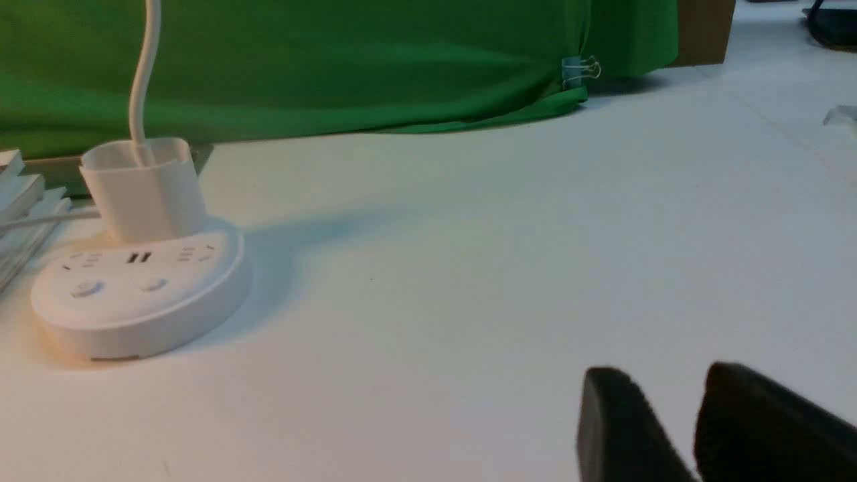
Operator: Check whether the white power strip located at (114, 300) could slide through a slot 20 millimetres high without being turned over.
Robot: no
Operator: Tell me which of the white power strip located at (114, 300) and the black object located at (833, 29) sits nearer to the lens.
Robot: the white power strip
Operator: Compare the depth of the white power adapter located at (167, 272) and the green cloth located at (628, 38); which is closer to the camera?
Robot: the white power adapter
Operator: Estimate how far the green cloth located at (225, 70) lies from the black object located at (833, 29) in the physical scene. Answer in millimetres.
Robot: 815 millimetres
